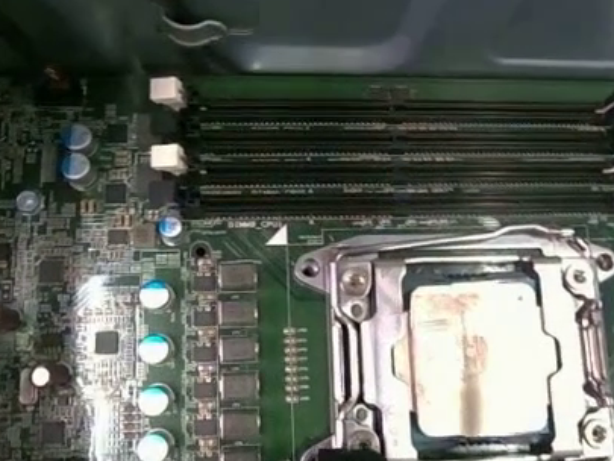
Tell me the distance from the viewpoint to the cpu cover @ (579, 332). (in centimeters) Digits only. 17.9
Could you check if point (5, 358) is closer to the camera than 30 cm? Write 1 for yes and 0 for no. 1
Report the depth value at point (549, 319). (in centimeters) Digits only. 17.7
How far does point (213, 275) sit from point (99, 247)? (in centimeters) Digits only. 3.4
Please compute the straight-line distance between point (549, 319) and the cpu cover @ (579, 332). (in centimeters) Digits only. 1.1
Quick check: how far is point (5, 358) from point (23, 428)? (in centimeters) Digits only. 2.0
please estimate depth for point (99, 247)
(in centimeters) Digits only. 17.6
